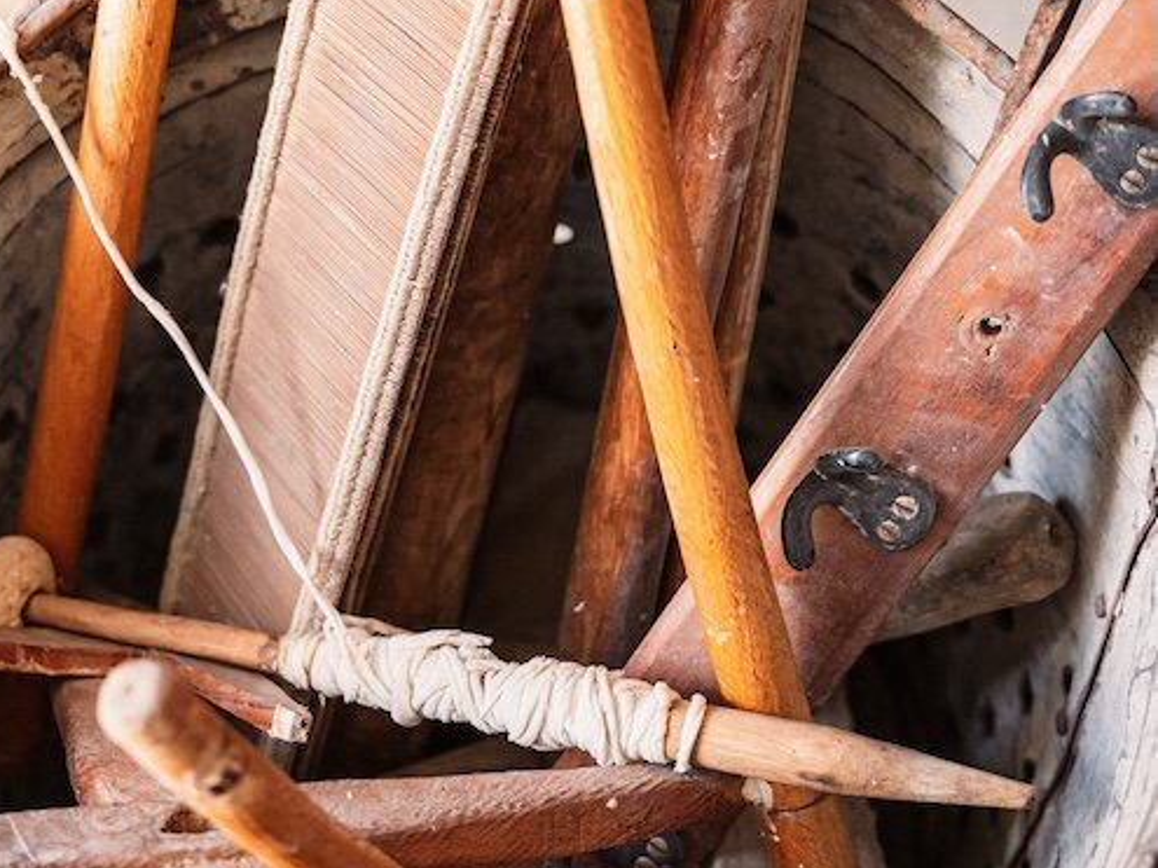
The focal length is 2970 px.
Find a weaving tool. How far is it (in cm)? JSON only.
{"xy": [630, 134], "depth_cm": 62.5}
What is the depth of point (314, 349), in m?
0.755
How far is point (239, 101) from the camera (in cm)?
81.6
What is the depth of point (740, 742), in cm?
67.1
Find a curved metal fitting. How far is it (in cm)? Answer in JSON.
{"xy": [857, 501], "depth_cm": 70.6}
